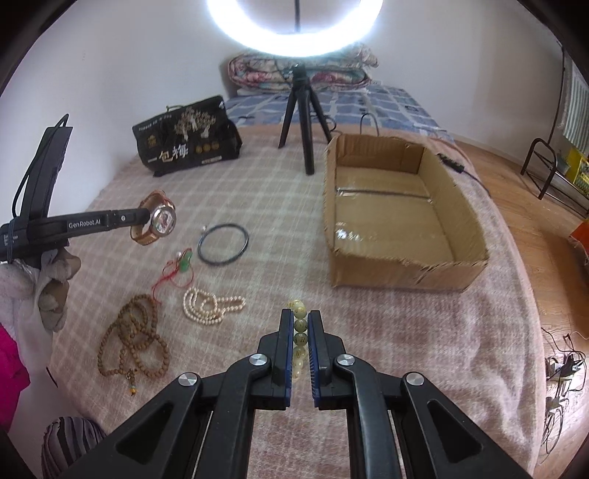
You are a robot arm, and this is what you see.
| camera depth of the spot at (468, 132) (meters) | 1.178 |
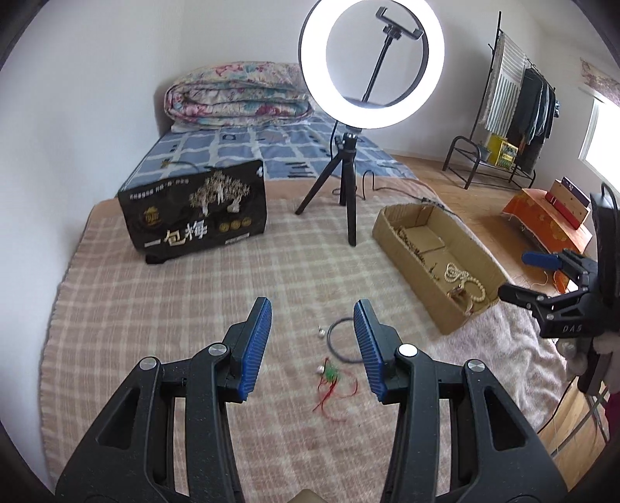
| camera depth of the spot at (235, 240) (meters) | 0.409 |
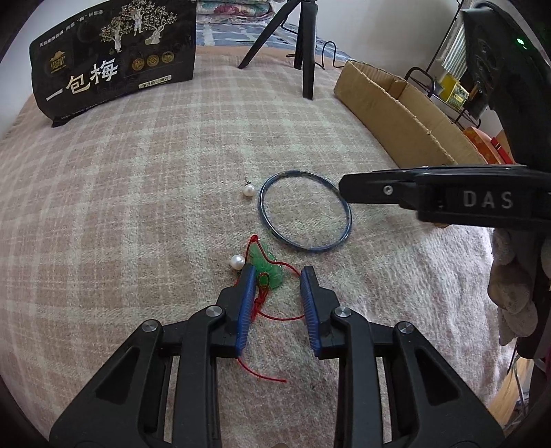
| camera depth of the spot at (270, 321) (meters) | 0.109 |
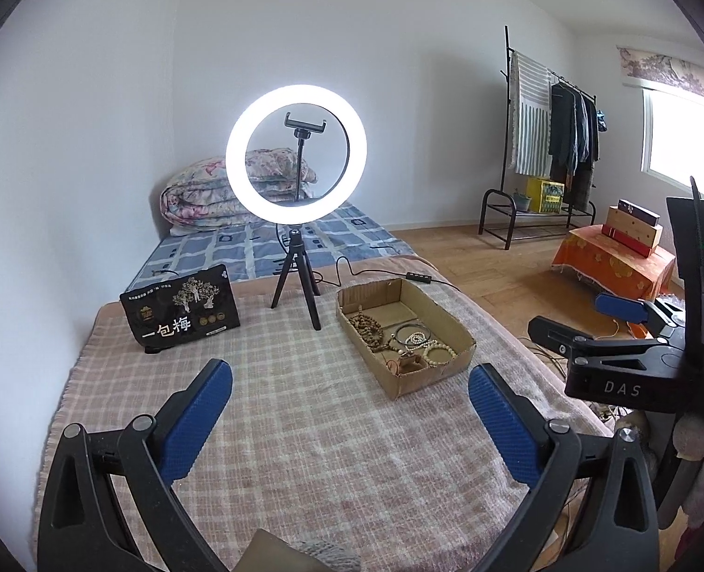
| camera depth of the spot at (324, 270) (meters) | 0.822 |
